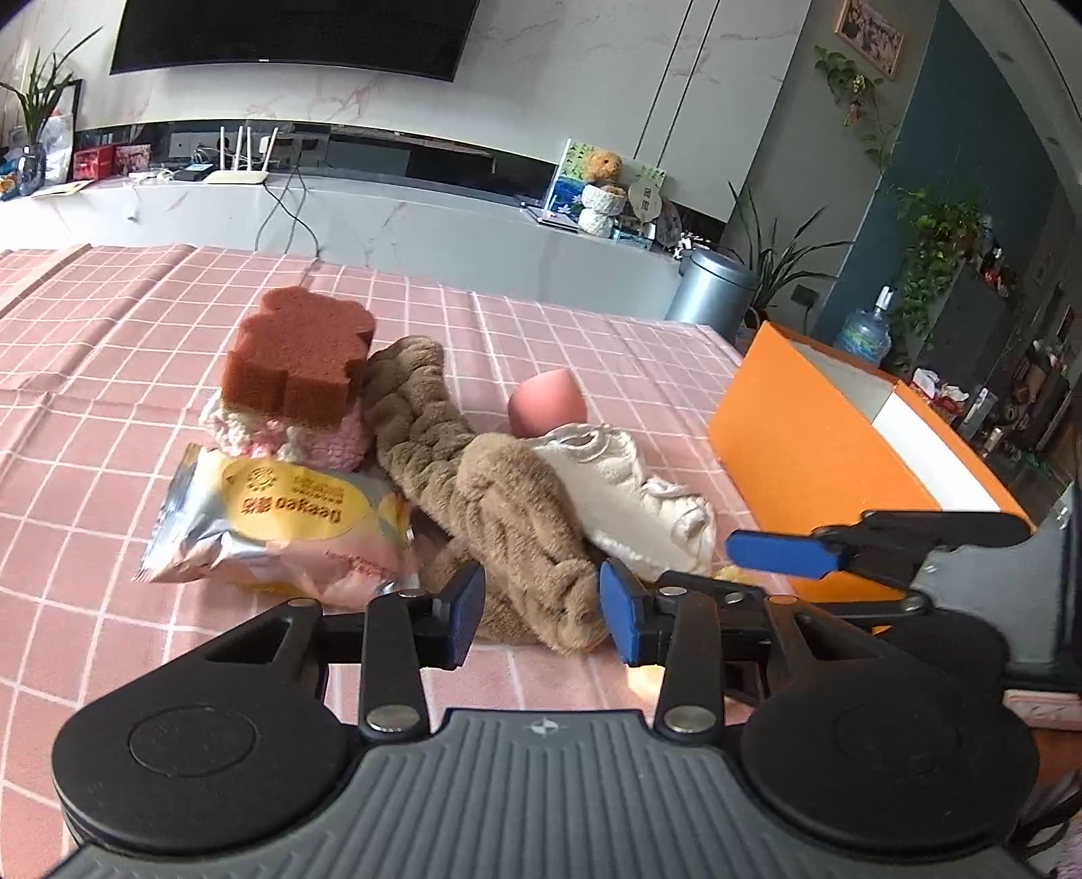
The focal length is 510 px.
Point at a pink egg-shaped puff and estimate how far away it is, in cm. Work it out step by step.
Position in the image: (546, 405)
Edges: (508, 414), (582, 392)
Size in pixels = √((582 - 508)² + (414 - 392)²) = 77 px
Physical size ≈ 5.0 cm
Depth = focal length · physical size / size in pixels = 510 · 5.0 / 77 = 33.1 cm
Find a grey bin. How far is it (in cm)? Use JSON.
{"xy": [711, 293], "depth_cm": 144.0}
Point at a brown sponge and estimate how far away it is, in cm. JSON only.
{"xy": [298, 364], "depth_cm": 22.2}
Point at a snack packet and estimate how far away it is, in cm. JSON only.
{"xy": [285, 521], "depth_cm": 18.9}
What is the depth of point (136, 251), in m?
0.427
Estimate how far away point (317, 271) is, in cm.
48.3
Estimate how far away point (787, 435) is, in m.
0.327
